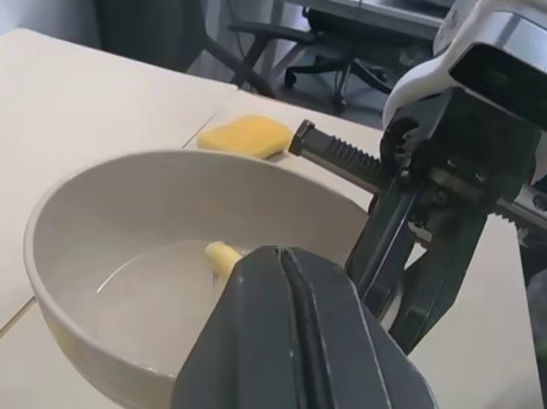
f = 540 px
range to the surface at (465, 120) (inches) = 6
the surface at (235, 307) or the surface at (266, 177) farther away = surface at (266, 177)
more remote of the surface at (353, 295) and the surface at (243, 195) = surface at (243, 195)
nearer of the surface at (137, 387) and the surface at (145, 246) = surface at (137, 387)
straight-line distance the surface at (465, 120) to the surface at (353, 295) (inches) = 4
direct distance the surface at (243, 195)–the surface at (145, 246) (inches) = 2
